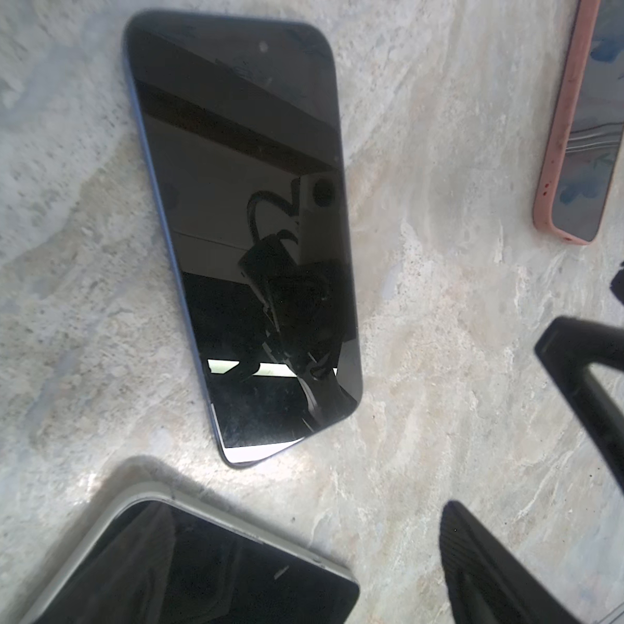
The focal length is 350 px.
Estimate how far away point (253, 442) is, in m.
0.14
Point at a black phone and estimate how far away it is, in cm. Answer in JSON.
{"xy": [233, 81], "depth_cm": 11.2}
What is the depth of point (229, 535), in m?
0.14
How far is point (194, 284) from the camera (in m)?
0.12
